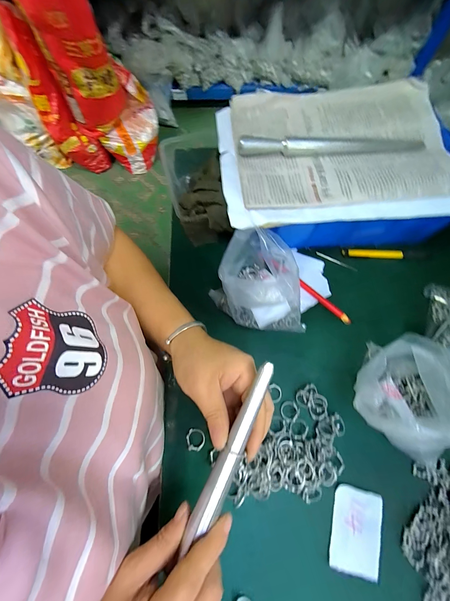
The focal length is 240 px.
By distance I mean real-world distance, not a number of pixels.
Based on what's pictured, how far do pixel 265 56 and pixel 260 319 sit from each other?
171.2 centimetres

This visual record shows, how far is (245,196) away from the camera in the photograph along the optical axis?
28.8 centimetres

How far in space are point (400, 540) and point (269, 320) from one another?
0.273m

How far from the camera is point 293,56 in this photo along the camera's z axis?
127.7 cm

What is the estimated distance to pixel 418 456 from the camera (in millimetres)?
269

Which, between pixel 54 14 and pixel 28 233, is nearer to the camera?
pixel 28 233

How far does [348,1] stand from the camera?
1024 millimetres

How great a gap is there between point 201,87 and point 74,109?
2.394ft

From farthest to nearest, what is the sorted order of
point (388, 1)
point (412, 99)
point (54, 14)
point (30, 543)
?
point (388, 1) → point (54, 14) → point (412, 99) → point (30, 543)

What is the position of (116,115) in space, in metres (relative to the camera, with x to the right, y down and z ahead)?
(-0.580, -0.988, 1.272)

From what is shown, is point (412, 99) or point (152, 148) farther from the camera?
point (152, 148)

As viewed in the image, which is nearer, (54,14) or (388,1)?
(54,14)

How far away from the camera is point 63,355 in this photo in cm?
14.3

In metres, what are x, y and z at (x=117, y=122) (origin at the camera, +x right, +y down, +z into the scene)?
(-0.585, -0.966, 1.289)

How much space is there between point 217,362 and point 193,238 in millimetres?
221

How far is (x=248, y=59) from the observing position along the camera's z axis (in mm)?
1305

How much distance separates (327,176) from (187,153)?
0.891 feet

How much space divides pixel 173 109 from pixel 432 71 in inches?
56.45

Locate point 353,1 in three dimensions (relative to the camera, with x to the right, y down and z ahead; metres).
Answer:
(0.560, -1.298, 1.032)

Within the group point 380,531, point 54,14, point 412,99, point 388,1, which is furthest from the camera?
point 388,1

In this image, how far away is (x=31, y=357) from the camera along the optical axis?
0.129 m

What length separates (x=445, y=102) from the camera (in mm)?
1264

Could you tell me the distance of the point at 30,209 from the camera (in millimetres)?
138
